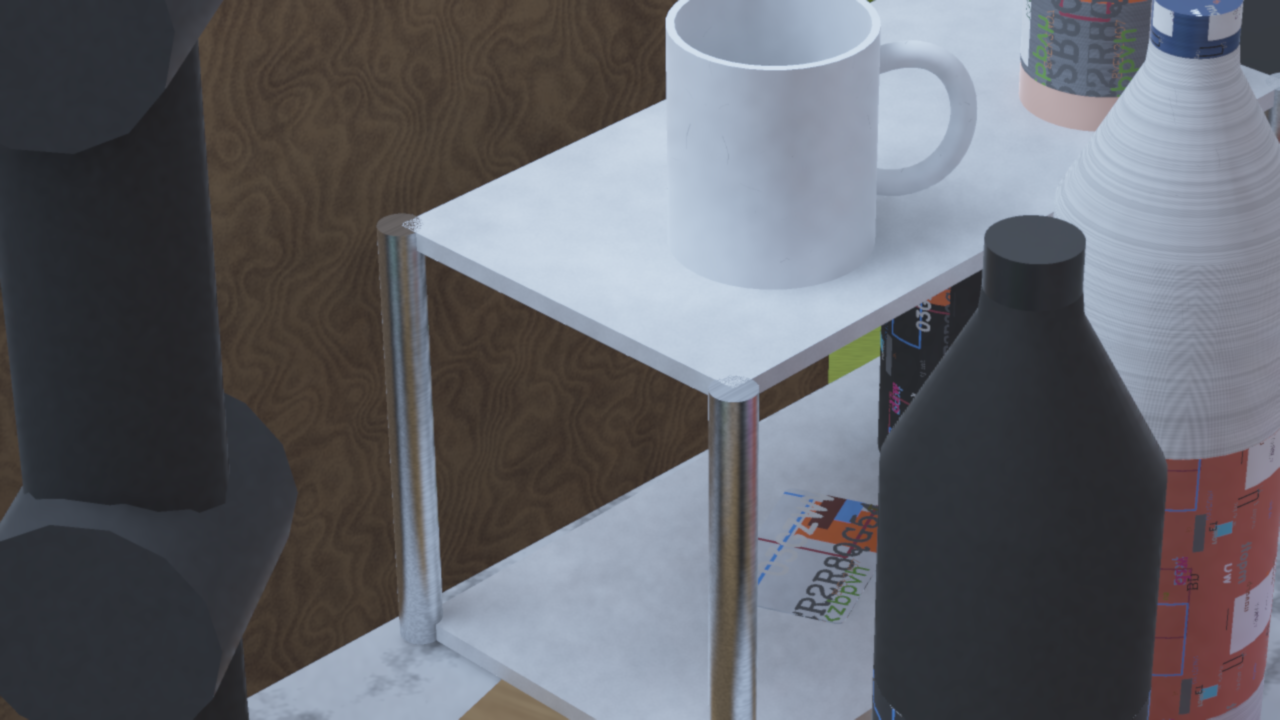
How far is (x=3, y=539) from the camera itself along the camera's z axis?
105.6 centimetres

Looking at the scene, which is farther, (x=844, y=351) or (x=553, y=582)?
(x=844, y=351)

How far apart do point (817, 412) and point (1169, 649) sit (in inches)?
11.85

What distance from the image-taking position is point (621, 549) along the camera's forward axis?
4.693ft

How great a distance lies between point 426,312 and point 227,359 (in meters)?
0.274

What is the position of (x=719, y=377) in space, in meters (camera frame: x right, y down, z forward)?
(0.027, 0.006, 1.203)

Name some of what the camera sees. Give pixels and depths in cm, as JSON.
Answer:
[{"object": "card", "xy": [816, 555], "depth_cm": 142.4}]

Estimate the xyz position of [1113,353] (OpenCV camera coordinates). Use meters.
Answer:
(0.163, -0.002, 1.199)

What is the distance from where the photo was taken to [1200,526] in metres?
1.227

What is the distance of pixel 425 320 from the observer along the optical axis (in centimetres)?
131.7

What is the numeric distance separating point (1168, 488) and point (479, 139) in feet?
1.678

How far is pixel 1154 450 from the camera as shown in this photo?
3.468ft

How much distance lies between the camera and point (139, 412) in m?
1.044

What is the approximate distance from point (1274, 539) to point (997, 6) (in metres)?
0.301

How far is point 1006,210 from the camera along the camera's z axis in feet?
4.279

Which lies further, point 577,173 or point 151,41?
point 577,173

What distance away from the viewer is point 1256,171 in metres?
1.177

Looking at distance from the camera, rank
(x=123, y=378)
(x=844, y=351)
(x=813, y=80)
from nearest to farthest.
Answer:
(x=123, y=378), (x=813, y=80), (x=844, y=351)
